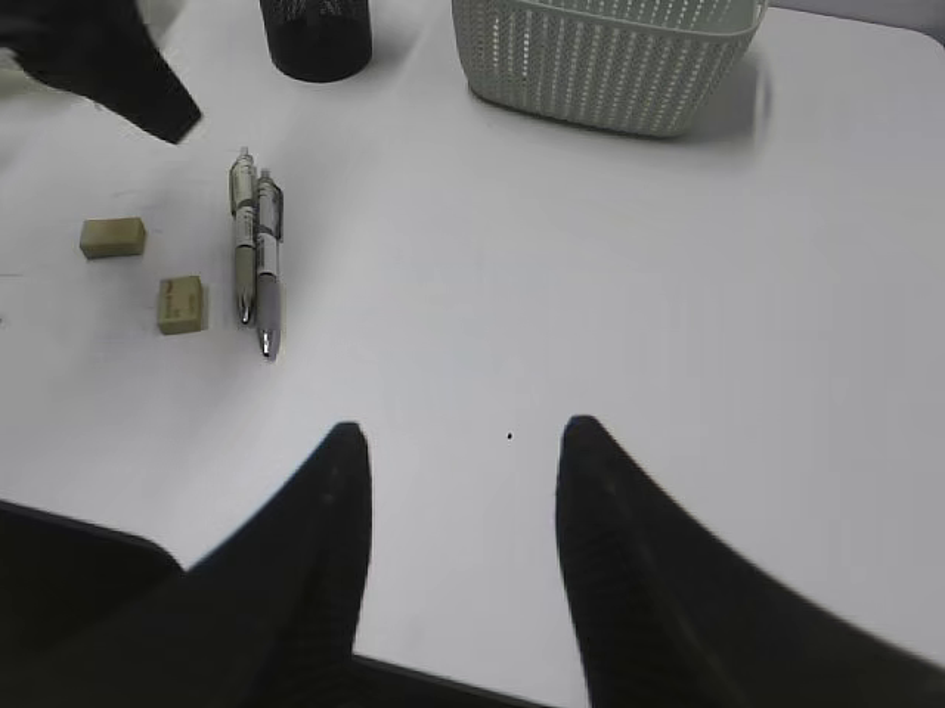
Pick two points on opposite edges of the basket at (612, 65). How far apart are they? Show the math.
Physical size ~ 17.3 cm
Opposite edges: (464, 68), (730, 68)
Size in pixels = 730 - 464 = 266 px
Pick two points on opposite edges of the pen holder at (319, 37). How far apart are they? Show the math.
Physical size ~ 7.1 cm
Opposite edges: (267, 41), (371, 41)
Size in pixels = 371 - 267 = 104 px
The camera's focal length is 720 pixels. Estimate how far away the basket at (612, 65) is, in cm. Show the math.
Depth = focal length * physical size / size in pixels = 720 * 17.3 / 266 = 46.8 cm
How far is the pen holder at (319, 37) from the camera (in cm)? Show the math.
Depth = focal length * physical size / size in pixels = 720 * 7.1 / 104 = 49.2 cm
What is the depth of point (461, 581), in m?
0.318
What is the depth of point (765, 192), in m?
0.469
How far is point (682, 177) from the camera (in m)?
0.476
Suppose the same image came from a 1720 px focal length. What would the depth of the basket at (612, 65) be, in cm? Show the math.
Depth = focal length * physical size / size in pixels = 1720 * 17.3 / 266 = 111.9 cm
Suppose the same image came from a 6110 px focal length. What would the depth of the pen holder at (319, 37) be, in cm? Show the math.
Depth = focal length * physical size / size in pixels = 6110 * 7.1 / 104 = 417.1 cm
